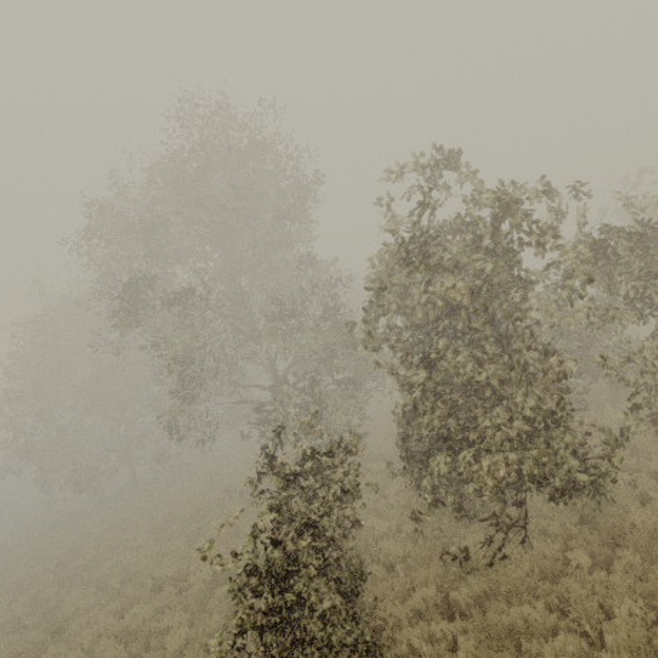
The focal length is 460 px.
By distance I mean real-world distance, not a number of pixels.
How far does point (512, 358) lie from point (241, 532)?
11897mm

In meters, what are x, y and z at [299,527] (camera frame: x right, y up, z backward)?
(-0.43, -2.84, -6.84)

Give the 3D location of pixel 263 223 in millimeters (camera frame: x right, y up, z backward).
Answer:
(-2778, 4523, -19152)

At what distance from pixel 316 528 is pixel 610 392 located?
43.1 ft

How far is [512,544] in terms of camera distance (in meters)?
9.29

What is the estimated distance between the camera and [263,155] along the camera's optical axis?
66.6ft

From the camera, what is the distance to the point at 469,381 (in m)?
7.88

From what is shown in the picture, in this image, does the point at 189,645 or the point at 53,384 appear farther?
the point at 53,384

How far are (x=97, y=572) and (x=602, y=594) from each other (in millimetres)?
16455

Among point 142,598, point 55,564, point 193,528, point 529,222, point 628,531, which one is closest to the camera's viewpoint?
point 529,222

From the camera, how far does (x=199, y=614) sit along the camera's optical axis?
1157 cm

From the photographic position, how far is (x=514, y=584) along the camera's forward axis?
8055 mm

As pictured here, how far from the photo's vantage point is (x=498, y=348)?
8691 millimetres

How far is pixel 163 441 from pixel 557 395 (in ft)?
105

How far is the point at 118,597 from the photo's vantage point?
1380cm

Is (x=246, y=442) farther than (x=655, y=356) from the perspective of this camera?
Yes

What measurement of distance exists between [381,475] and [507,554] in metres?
8.21

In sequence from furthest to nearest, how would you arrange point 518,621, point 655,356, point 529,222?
point 655,356 → point 529,222 → point 518,621

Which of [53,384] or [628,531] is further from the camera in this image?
[53,384]

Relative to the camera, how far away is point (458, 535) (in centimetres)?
1017

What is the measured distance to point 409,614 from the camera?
25.8ft

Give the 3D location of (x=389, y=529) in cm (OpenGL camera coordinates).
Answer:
(150, -494, -1176)

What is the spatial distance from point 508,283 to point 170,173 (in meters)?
16.4
